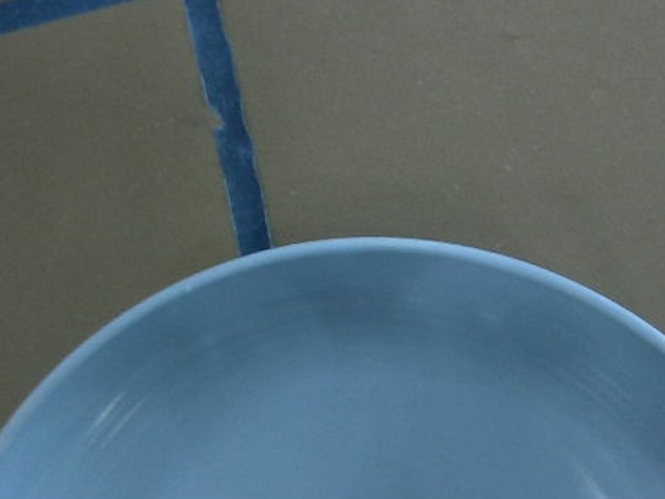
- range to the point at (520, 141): 17.4 cm.
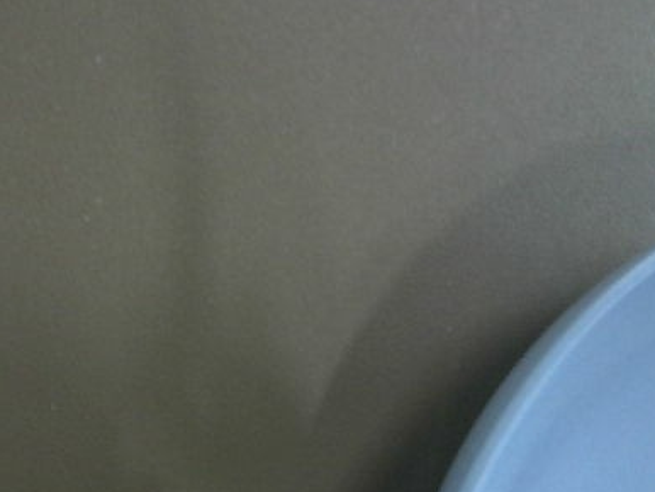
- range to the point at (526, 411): 15.9 cm.
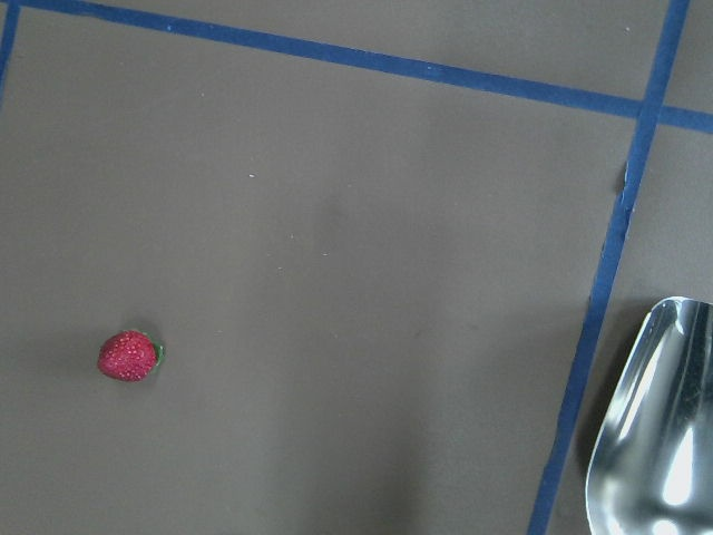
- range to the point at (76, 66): 33.2 cm.
